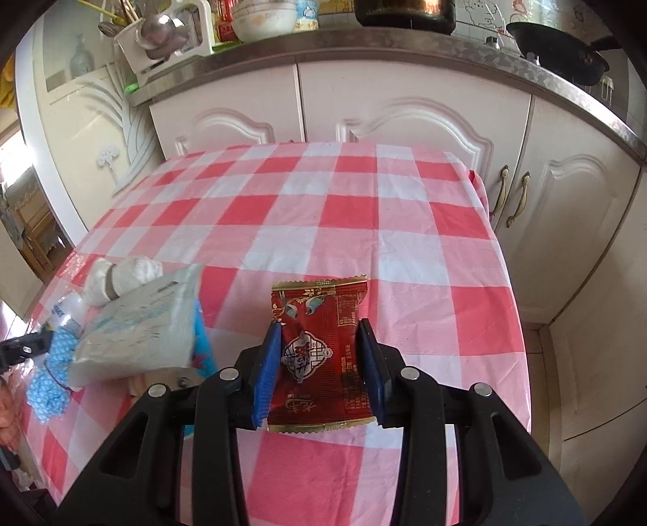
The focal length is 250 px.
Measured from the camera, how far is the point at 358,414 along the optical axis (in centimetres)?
9.6

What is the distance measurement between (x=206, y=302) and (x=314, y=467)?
140mm

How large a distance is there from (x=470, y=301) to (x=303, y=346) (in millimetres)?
127

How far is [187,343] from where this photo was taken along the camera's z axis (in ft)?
0.361

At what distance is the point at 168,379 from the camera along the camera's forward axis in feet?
0.354

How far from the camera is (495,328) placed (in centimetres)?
13.7

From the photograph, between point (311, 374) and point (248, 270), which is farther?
point (248, 270)

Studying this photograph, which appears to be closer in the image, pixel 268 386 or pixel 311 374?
pixel 268 386

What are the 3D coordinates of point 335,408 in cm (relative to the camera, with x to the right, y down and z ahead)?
(0.7, 6.4, 9.7)

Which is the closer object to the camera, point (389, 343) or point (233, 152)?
point (389, 343)

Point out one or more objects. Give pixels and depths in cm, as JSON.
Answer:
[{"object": "checkered tablecloth", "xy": [323, 226], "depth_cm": 22.5}, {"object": "red snack wrapper", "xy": [319, 352], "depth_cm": 10.7}]

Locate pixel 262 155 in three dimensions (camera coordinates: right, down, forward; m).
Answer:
(-0.093, -0.175, 0.368)

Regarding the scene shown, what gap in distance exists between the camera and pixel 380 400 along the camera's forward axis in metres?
0.069

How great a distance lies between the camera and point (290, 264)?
0.645 feet

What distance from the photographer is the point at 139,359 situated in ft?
0.324

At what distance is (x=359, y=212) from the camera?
0.777ft

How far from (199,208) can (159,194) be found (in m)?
0.130

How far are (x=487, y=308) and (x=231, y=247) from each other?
22.0 cm
